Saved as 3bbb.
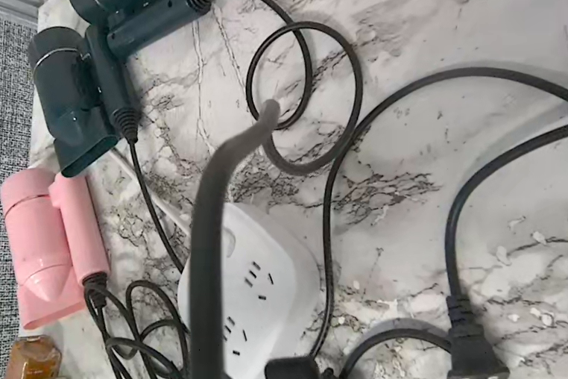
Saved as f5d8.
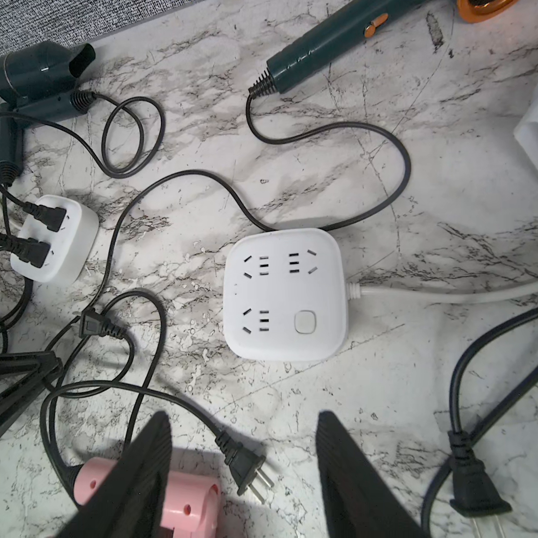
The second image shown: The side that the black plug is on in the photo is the left.
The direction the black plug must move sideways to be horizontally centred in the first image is left.
